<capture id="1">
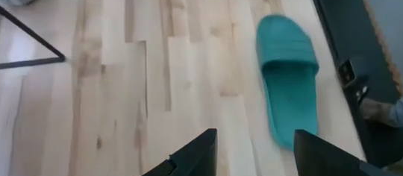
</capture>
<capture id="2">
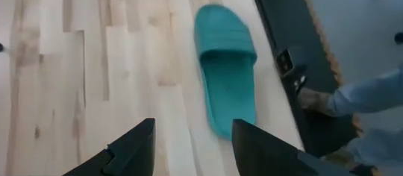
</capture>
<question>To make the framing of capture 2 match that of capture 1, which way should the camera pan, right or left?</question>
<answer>left</answer>
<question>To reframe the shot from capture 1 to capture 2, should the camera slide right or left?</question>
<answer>right</answer>
